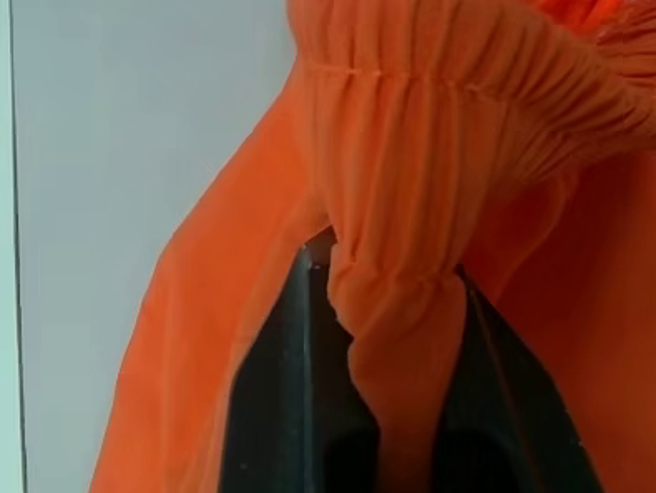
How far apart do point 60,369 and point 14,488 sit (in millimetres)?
55

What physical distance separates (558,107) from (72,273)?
26.7 centimetres

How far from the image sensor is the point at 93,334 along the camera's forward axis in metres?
0.275

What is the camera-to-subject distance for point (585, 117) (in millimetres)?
63

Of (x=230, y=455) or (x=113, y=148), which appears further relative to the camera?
(x=113, y=148)

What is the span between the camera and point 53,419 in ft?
0.911

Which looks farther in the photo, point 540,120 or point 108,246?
point 108,246

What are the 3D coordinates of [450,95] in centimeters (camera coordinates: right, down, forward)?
(1.1, -1.3, 5.6)

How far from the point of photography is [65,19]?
0.326m

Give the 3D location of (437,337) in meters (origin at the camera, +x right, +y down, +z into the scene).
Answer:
(0.010, 0.009, 0.063)

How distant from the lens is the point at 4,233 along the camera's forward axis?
1.040 feet

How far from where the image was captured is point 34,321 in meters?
0.295

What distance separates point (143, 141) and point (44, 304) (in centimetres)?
8.8

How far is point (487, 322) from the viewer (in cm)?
6.9

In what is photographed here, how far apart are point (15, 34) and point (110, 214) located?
5.54 inches

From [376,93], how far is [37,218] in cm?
29.0

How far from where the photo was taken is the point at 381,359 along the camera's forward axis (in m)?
0.062

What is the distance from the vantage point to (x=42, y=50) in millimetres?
330

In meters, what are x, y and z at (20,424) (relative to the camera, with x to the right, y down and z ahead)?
(-0.136, 0.079, 0.288)

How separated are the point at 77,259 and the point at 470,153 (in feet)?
0.864

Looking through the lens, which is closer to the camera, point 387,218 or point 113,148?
point 387,218
